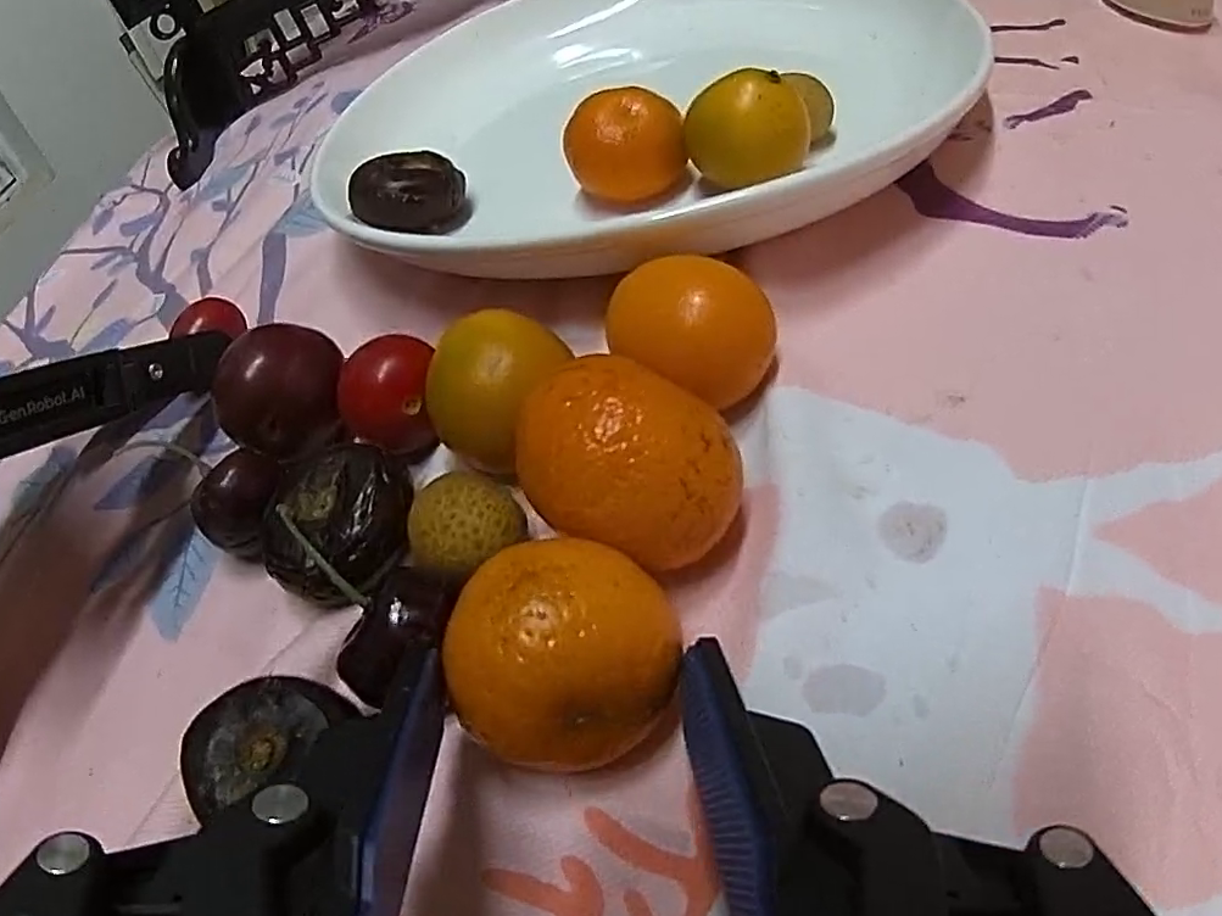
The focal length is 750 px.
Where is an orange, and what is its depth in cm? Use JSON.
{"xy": [559, 652], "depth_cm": 10.9}
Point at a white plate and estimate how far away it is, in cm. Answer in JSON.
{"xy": [897, 46], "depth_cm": 23.7}
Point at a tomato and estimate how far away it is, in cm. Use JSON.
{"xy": [383, 383], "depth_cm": 18.0}
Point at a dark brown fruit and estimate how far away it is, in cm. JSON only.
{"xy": [274, 387], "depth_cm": 18.7}
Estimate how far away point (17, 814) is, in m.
0.162
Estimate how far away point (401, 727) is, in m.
0.093
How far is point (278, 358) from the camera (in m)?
0.191
